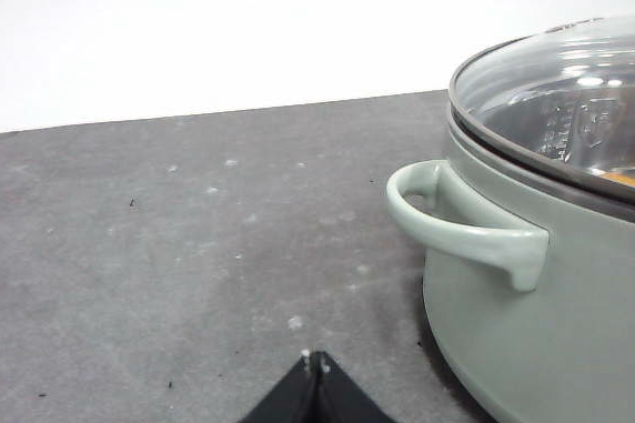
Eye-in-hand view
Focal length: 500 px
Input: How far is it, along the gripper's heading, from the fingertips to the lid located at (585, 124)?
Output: About 0.207 m along the axis.
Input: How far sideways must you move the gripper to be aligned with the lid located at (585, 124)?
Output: About 0.166 m right, I think.
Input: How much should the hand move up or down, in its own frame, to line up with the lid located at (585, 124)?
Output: Move the gripper 0.045 m up.
